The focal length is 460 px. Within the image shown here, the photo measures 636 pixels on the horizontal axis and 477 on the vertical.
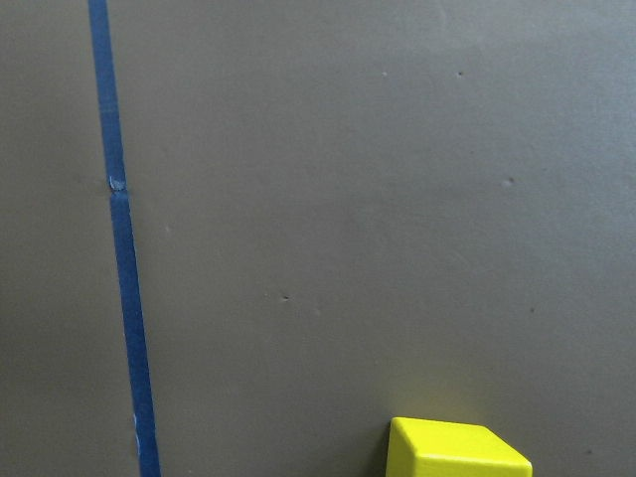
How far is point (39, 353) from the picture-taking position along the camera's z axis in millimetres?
234

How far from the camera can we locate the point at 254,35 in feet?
0.835

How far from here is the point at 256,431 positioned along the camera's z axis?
0.235 meters

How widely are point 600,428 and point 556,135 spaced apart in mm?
158

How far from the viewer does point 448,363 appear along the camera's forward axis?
0.792ft

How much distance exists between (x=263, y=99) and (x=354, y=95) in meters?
0.049

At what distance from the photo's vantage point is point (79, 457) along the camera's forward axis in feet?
0.754

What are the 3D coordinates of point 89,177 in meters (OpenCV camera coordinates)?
(-0.121, -0.034, 0.244)

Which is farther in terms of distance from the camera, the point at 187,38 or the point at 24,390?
the point at 187,38

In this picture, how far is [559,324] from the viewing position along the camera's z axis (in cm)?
24.5

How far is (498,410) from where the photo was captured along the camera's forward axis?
24.0 centimetres

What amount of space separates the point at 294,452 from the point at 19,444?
0.138 meters

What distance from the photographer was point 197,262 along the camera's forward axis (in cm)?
24.2

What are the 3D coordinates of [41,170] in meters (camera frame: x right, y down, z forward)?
(-0.146, -0.037, 0.243)

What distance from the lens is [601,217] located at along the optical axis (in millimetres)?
252

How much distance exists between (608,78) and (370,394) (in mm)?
220

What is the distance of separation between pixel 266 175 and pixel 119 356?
0.393ft

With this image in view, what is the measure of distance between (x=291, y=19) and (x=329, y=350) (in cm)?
18.1

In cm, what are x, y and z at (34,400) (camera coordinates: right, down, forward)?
(-14.3, 8.0, 23.2)

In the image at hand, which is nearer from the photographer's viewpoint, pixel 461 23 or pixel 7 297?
pixel 7 297
